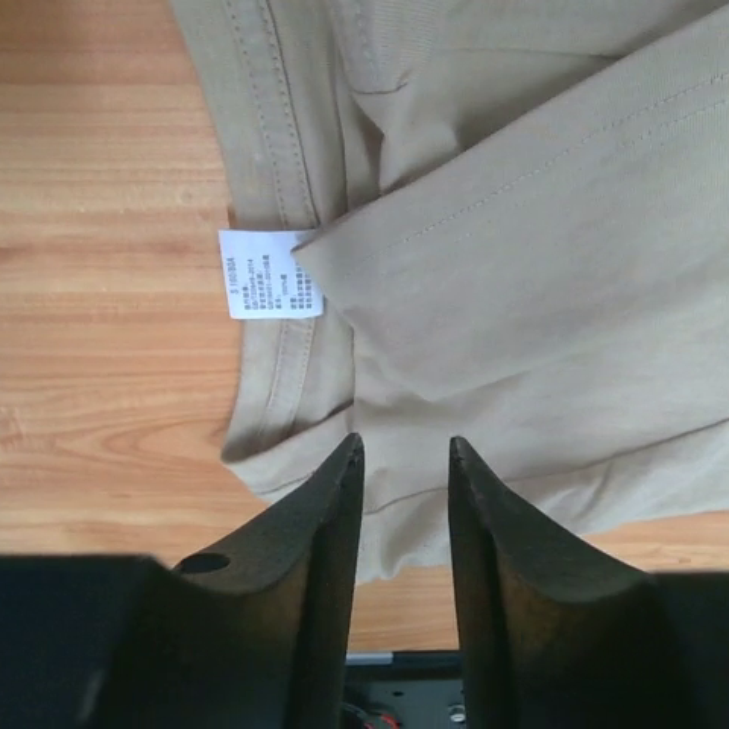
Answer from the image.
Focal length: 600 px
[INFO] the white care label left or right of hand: Left
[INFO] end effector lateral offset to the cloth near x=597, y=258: 6.0 centimeters to the right
